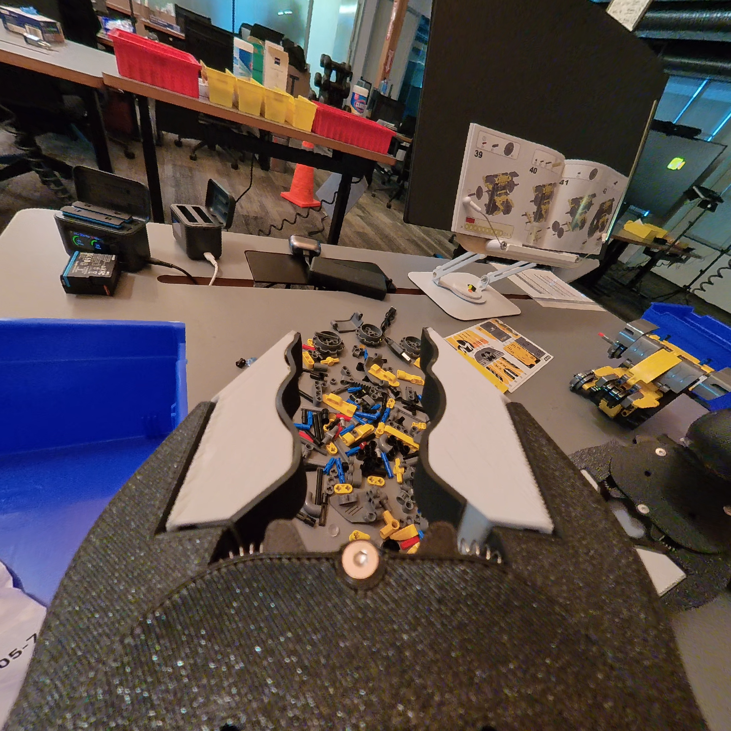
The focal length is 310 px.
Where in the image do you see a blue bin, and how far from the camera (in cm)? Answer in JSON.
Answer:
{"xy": [79, 395], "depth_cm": 19.7}

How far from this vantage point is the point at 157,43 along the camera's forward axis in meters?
1.220

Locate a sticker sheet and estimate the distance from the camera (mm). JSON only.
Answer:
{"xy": [498, 354], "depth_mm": 503}

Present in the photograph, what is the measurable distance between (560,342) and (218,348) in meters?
0.615

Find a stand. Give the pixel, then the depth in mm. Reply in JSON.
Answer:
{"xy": [466, 288], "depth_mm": 643}

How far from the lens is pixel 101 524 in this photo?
6.2cm

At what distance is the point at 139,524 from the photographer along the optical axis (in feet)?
0.199

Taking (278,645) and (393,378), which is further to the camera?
(393,378)

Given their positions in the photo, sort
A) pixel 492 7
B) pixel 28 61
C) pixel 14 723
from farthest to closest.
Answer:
1. pixel 28 61
2. pixel 492 7
3. pixel 14 723

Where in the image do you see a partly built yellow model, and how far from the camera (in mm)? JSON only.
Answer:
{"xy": [648, 379], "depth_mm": 377}

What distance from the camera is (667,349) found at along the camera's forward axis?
39.5 centimetres

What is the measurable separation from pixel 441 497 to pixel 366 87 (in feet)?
20.727

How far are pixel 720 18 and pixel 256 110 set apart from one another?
233.38 inches

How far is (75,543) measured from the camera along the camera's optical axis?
7.12 inches

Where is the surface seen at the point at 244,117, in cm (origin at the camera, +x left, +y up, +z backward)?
(49.2, 101.0, -124.9)

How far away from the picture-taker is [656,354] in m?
0.390

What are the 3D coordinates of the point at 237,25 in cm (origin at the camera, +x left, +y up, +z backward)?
(192.8, 511.9, -461.5)

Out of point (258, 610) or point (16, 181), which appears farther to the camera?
point (16, 181)

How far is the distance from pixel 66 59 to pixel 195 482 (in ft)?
5.949

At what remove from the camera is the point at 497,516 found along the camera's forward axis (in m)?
0.063

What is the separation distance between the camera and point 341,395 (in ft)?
1.100
